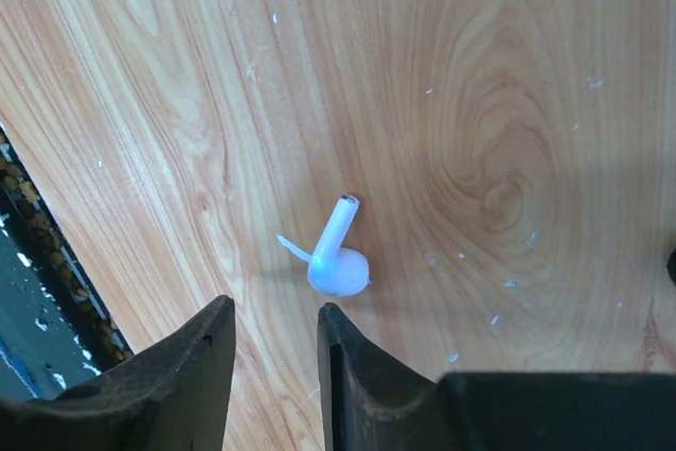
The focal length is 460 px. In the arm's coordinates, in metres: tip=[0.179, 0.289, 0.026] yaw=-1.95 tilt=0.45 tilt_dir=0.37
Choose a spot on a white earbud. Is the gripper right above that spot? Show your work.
White earbud: pixel (336, 264)
Going straight down, the gripper lands at: (288, 283)
Gap right in the image ≈ 0.018 m
Gap up in the image ≈ 0.016 m
Image right, in the arm's axes = (cos(yaw), sin(yaw)) = (cos(-1.95), sin(-1.95)) = (-0.370, -0.929)
Image up, in the arm's axes = (-sin(yaw), cos(yaw)) = (0.929, -0.370)
Move = gap right * image right + gap up * image up = 0.018 * (-0.370, -0.929) + 0.016 * (0.929, -0.370) = (0.008, -0.023) m
Target = tip + move = (0.179, 0.289) + (0.008, -0.023) = (0.187, 0.266) m
Length of the move = sqrt(0.008^2 + (-0.023)^2) = 0.024 m
Lined up (within 0.02 m)? 0.024 >= 0.02, so no
